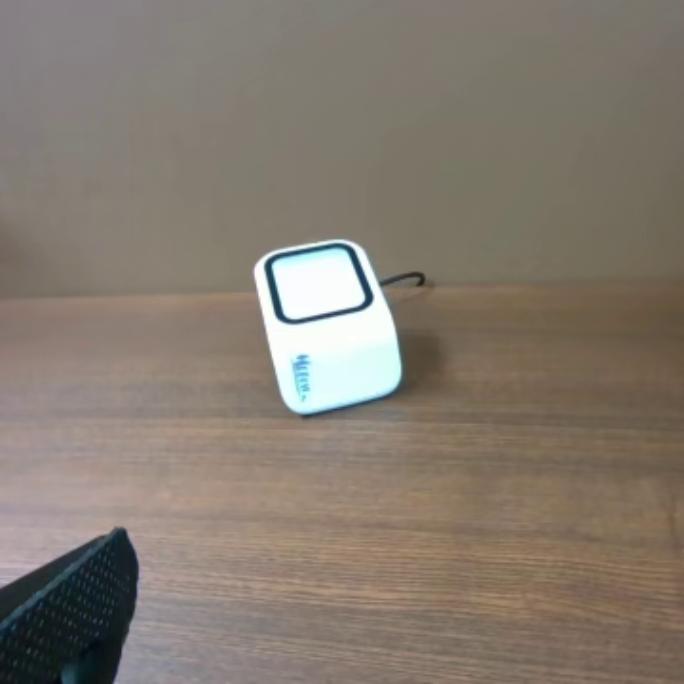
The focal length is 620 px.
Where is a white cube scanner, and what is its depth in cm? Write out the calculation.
Pixel: (331, 331)
Endpoints: (269, 337), (387, 311)
Apparent size = sqrt((387 - 269)**2 + (337 - 311)**2) = 121 px
Physical size ~ 8.5 cm
Depth = focal length * physical size / apparent size = 620 * 8.5 / 121 = 43.6 cm
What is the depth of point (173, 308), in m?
0.640
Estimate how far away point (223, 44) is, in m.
0.544
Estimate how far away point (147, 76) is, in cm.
56.7
